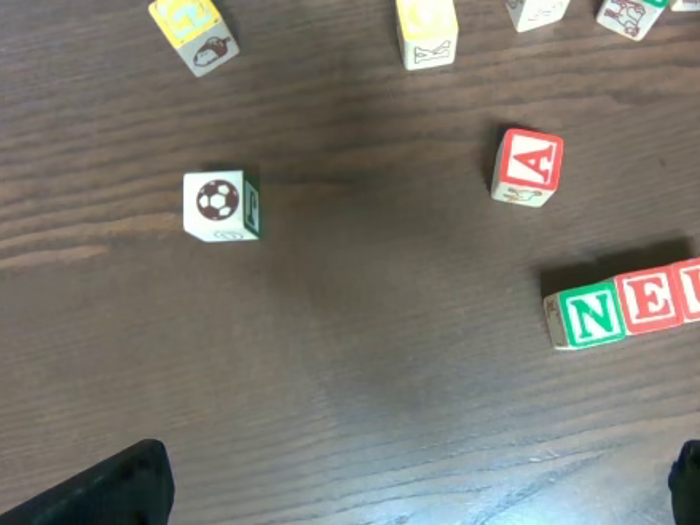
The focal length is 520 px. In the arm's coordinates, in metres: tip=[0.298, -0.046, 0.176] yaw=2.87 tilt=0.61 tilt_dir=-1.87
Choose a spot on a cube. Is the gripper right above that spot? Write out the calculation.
Cube: at (219, 193)
Where the gripper would land: (407, 405)
Offset right in the picture ≈ -0.095 m
Offset up in the picture ≈ 0.104 m
Picture right, in the arm's axes = (cos(yaw), sin(yaw)) = (cos(2.87), sin(2.87)) = (-0.963, 0.268)
Picture up, in the arm's axes = (-sin(yaw), cos(yaw)) = (-0.268, -0.963)
Move = offset right * picture right + offset up * picture up = -0.095 * (-0.963, 0.268) + 0.104 * (-0.268, -0.963) = (0.064, -0.126) m
New position = tip + move = (0.298, -0.046) + (0.064, -0.126) = (0.362, -0.172) m
Distance to move = sqrt(0.064^2 + (-0.126)^2) = 0.141 m
Lined up (within 0.02 m)? 0.141 >= 0.02, so no
